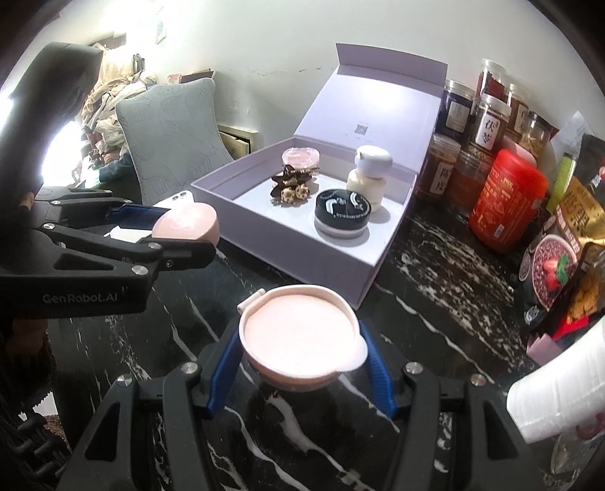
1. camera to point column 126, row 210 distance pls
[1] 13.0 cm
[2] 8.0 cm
[1] 13.0 cm
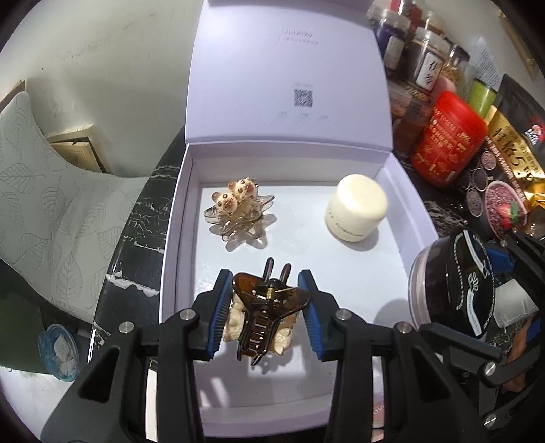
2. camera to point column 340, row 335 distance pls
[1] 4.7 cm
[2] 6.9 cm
[2] 6.9 cm
